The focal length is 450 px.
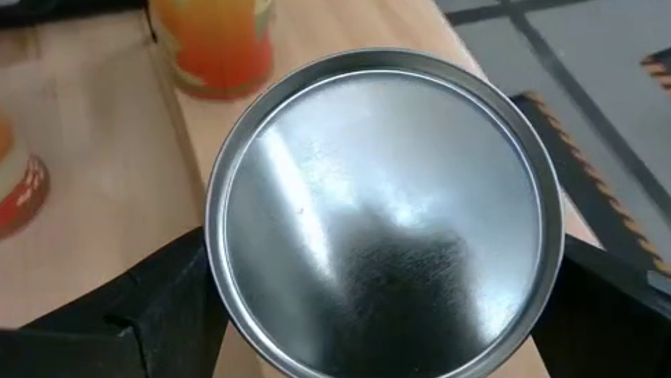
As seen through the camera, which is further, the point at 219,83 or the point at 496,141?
the point at 219,83

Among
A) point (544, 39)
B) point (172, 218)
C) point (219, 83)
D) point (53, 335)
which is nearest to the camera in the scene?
point (53, 335)

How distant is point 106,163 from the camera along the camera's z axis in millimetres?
281

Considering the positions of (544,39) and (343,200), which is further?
(544,39)

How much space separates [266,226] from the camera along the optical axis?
0.304 feet

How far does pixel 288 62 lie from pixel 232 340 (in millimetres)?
166

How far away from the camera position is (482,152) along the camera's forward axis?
0.308ft

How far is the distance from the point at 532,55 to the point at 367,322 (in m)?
1.695

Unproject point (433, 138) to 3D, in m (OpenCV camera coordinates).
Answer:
(0.021, -0.011, 0.095)

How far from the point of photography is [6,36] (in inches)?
12.26

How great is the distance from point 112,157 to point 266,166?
0.226m

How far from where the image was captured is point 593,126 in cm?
145.4

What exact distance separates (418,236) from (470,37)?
1.618 meters

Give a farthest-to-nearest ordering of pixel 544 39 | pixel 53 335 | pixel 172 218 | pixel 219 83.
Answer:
pixel 544 39 → pixel 172 218 → pixel 219 83 → pixel 53 335

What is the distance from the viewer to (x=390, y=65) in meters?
0.097

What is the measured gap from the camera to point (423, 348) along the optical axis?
8.8cm

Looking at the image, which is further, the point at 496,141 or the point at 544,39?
the point at 544,39

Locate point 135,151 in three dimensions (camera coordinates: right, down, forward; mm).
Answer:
(-127, -24, 287)

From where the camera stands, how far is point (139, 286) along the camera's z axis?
0.072 metres

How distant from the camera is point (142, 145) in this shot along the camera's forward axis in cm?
29.0

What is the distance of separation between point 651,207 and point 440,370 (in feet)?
5.152

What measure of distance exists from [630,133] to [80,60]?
1640mm

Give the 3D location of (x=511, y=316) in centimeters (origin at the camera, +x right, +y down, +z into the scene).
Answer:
(3.4, 2.4, 8.7)
